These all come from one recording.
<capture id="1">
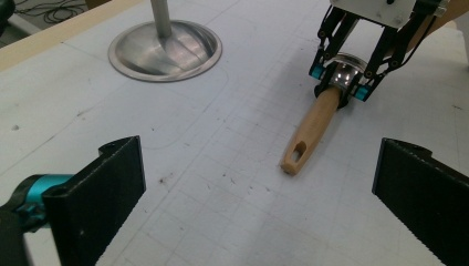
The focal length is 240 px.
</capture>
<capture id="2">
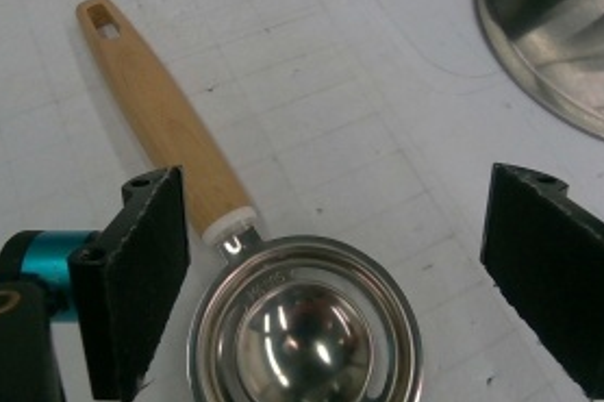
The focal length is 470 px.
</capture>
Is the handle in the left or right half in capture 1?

right

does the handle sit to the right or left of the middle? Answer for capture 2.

left

